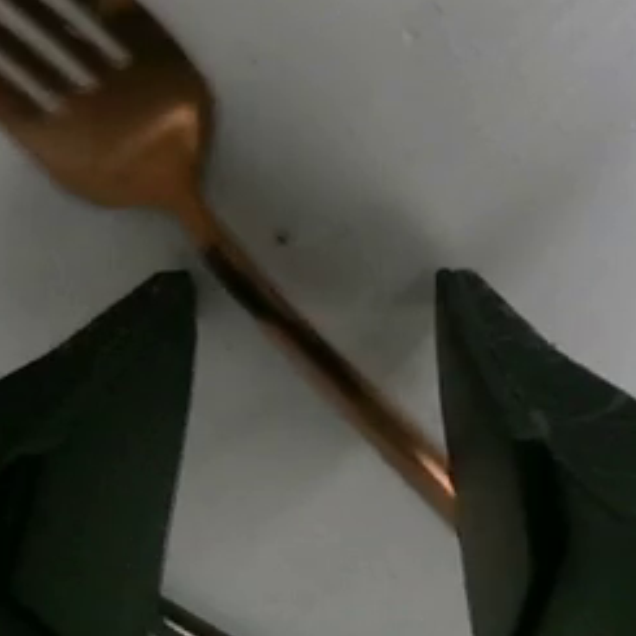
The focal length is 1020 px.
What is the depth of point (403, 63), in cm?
13.9
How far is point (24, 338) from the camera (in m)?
0.153
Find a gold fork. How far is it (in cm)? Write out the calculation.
Location: (112, 112)
Edge pixels: (104, 204), (207, 83)
Apparent size = √((207 − 104)² + (204 − 83)²) = 159 px
Real size ≈ 2.3 cm
Depth = focal length × real size / apparent size = 1020 × 2.3 / 159 = 14.8 cm
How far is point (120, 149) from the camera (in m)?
0.141
